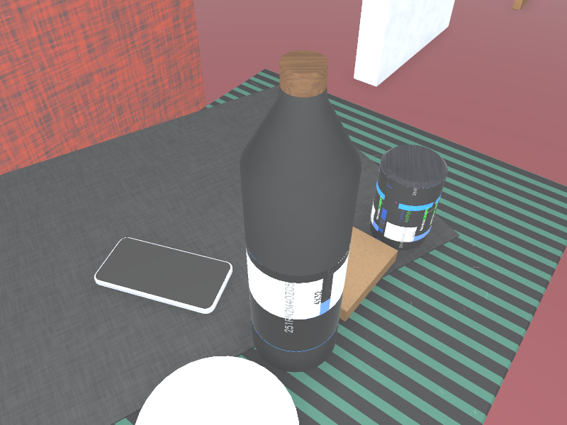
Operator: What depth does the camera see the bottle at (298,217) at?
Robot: 337 millimeters
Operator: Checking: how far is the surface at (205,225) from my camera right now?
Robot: 633 millimeters
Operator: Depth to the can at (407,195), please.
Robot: 538 millimeters
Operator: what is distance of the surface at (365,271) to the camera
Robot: 556 millimeters
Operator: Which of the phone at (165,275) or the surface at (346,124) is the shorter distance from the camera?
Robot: The phone at (165,275)
